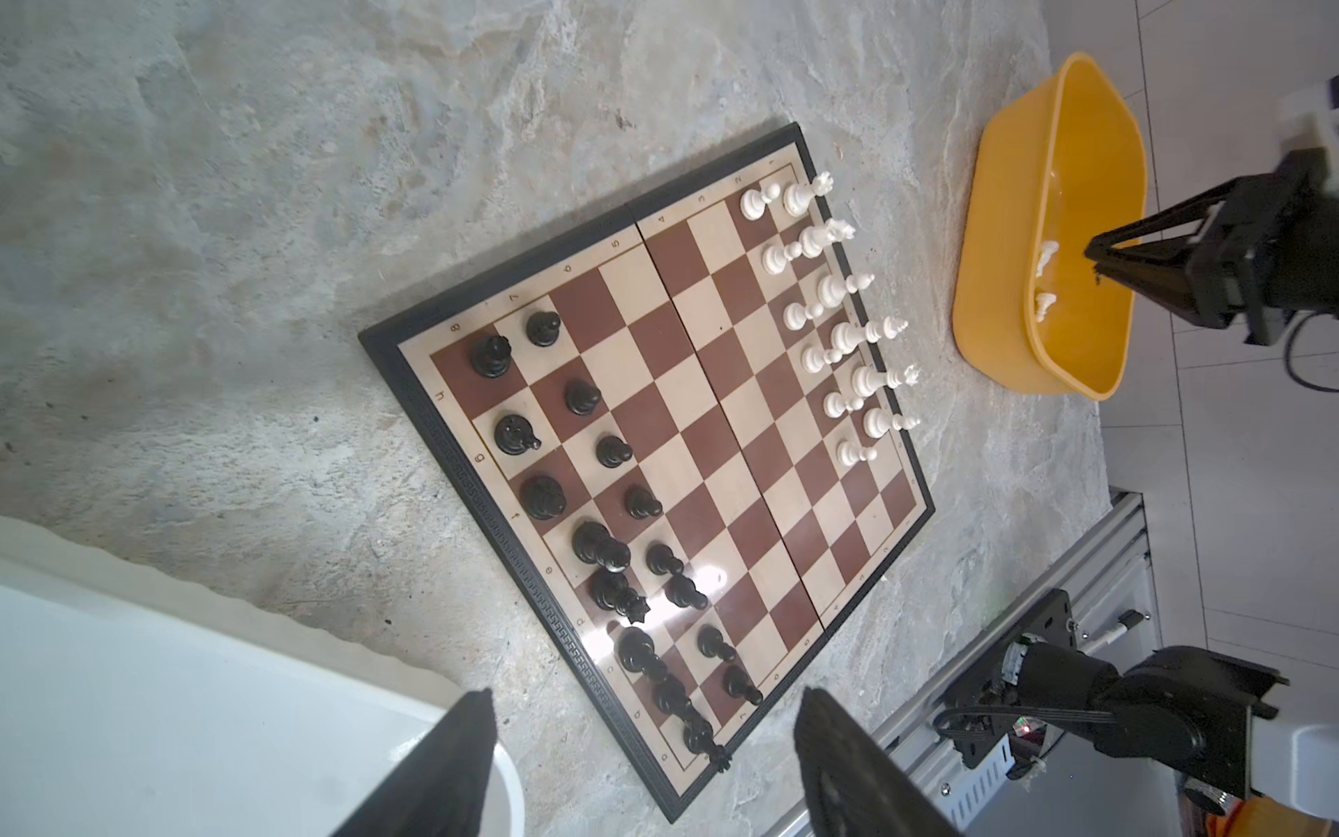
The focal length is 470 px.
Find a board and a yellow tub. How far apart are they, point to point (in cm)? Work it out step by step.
Board: pixel (788, 530), depth ~ 30.6 cm
Yellow tub: pixel (1095, 184), depth ~ 45.0 cm
Difference across the image ~ 44.5 cm
Depth difference = 45.0 - 30.6 = 14.4 cm
Distance = sqrt(difference across the image**2 + depth difference**2) = sqrt(44.5**2 + 14.4**2) = 46.8 cm
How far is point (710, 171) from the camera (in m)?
0.28
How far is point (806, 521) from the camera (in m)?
0.31
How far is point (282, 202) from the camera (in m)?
0.20
